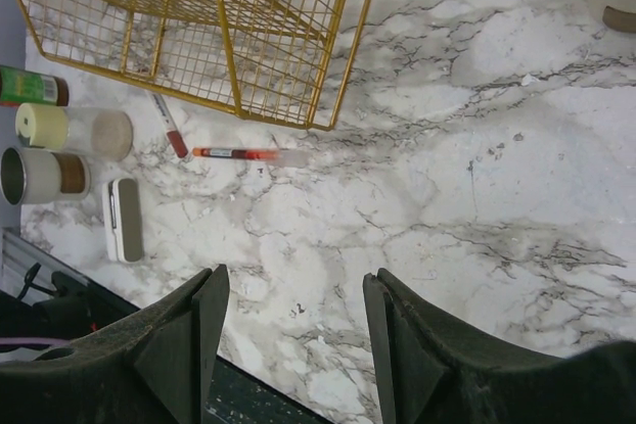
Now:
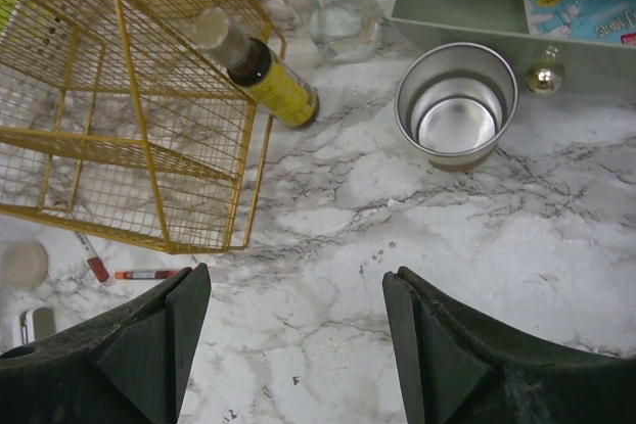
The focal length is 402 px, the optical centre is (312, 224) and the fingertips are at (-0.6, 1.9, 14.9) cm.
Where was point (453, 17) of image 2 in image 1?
out of view
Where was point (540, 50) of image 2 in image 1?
out of view
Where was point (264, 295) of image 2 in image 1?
[347, 186]
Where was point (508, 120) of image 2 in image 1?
out of view
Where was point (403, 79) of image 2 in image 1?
out of view
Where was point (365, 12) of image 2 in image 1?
out of view
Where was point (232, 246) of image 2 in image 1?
[316, 124]
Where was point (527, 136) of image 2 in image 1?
out of view
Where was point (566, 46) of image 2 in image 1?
out of view
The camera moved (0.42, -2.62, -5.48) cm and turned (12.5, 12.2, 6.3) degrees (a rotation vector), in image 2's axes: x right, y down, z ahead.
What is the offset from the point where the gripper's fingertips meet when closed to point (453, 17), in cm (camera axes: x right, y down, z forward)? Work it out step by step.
In image 1: out of view, so can't triangulate
Depth ≈ 30.6 cm
Right of the camera ≈ 10.8 cm
Down from the camera ≈ -16.0 cm
Offset = (right, down, depth) − fingertips = (10.8, -16.0, 30.6) − (-0.6, 1.9, 14.9) = (11.4, -17.9, 15.7) cm
Between the fingers? no
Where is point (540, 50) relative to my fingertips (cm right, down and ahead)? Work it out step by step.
In image 1: out of view, so can't triangulate
Depth ≈ 24.8 cm
Right of the camera ≈ 14.2 cm
Down from the camera ≈ -10.9 cm
Offset = (right, down, depth) − fingertips = (14.2, -10.9, 24.8) − (-0.6, 1.9, 14.9) = (14.8, -12.8, 9.9) cm
Between the fingers? no
